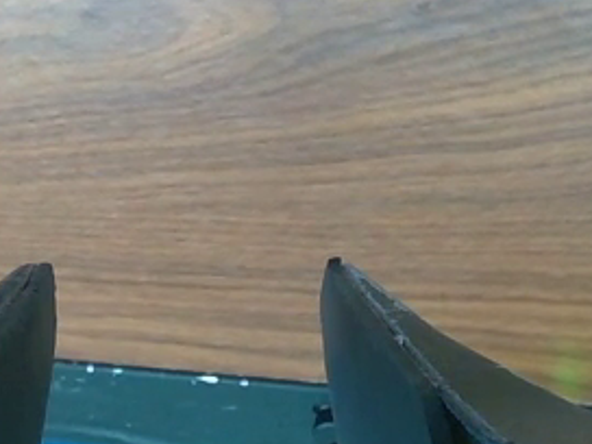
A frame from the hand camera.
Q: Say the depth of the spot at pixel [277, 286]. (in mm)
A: 331 millimetres
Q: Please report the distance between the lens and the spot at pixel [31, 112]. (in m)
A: 0.298 metres
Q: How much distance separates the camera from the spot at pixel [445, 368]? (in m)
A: 0.098 metres
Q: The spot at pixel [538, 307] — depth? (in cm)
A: 31.3 centimetres
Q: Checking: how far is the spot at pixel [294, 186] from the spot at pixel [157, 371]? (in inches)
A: 5.1 inches
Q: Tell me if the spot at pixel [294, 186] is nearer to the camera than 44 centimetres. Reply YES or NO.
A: YES
